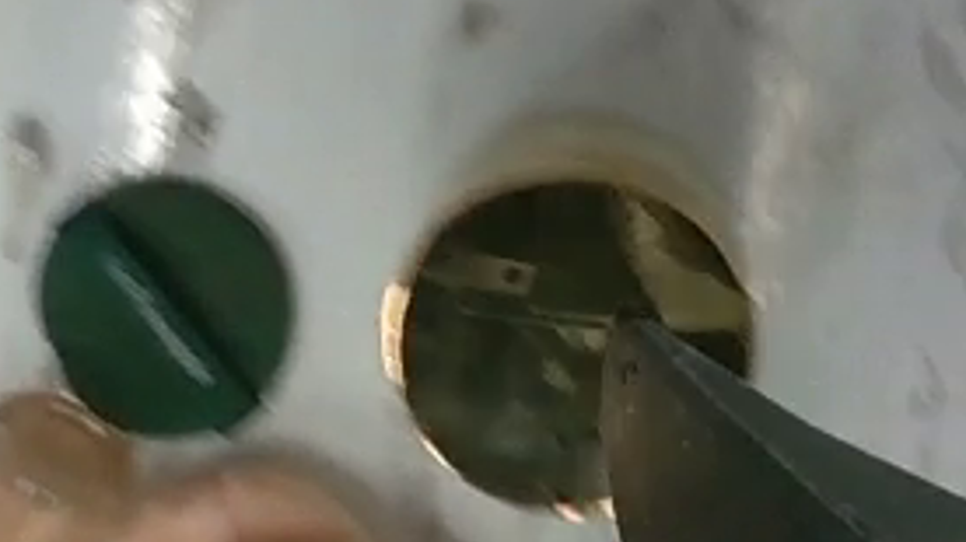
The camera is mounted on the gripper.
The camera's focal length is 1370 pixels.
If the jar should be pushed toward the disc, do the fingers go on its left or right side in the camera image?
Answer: right
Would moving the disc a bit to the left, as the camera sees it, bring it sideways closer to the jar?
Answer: no
